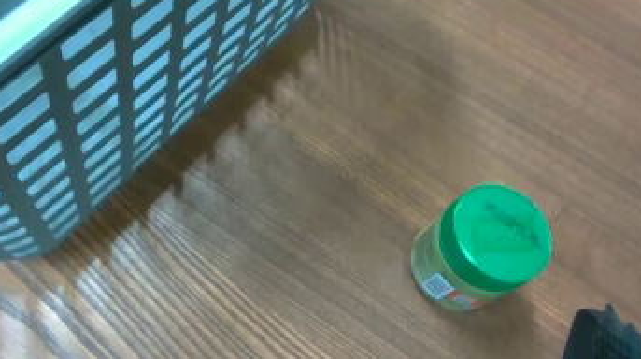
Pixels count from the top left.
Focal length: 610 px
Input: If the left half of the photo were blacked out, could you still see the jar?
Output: yes
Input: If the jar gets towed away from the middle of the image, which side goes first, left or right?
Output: right
